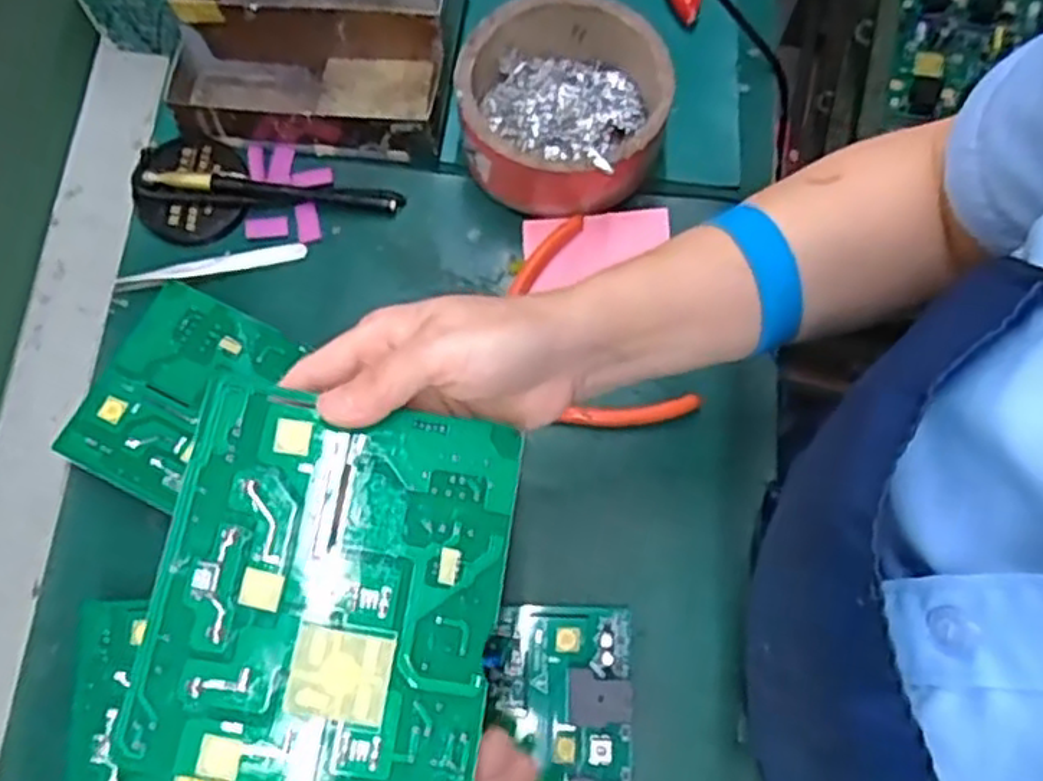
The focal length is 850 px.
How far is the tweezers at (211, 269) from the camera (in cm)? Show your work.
Edges: (115, 285), (309, 250)
Actual size across the view ≈ 11.7 cm
Apparent size = √((309 − 115)² + (285 − 250)²) = 197 px
Distance = focal length × actual size ÷ apparent size = 850 × 11.7 ÷ 197 = 50.5 cm
